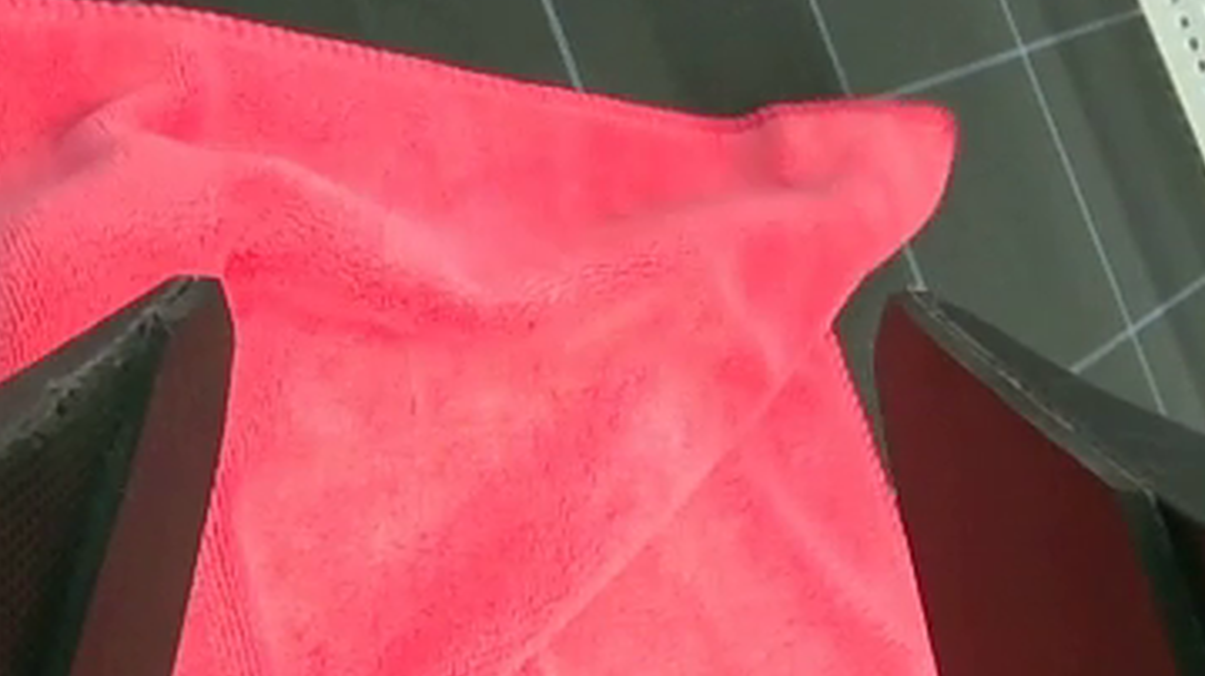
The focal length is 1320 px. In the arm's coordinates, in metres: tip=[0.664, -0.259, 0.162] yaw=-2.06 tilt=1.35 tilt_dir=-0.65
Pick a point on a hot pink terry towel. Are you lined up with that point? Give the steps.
Hot pink terry towel: at (553, 664)
Spot straight below the gripper: (150, 484)
Gap right in the picture ≈ 0.096 m
Gap up in the picture ≈ -0.029 m
Picture right, in the arm's axes = (cos(yaw), sin(yaw)) = (cos(-2.06), sin(-2.06)) = (-0.470, -0.883)
Picture up, in the arm's axes = (-sin(yaw), cos(yaw)) = (0.883, -0.470)
Move = gap right · picture right + gap up · picture up = 0.096 · (-0.470, -0.883) + (-0.029) · (0.883, -0.470) = (-0.071, -0.071) m
New position = tip + move = (0.664, -0.259) + (-0.071, -0.071) = (0.593, -0.330) m
Length of the move = √((-0.071)² + (-0.071)²) = 0.100 m
Lined up (within 0.02 m)? 0.100 ≥ 0.02, so no
